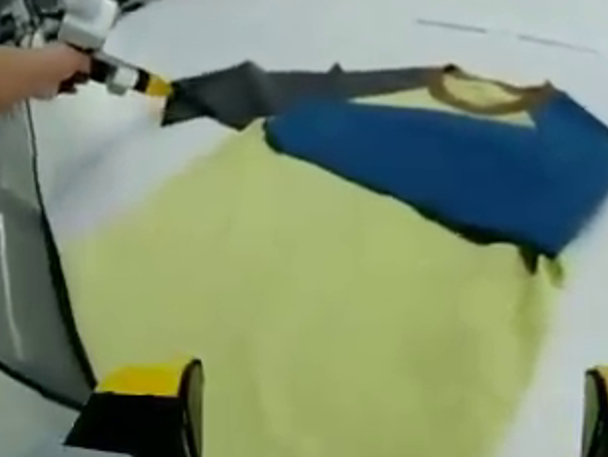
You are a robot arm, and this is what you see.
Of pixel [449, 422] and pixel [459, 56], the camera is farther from pixel [459, 56].
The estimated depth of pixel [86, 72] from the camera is 44.9 centimetres.
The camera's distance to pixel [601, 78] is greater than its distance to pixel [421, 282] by 10.0 centimetres.
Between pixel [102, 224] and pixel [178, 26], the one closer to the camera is pixel [102, 224].
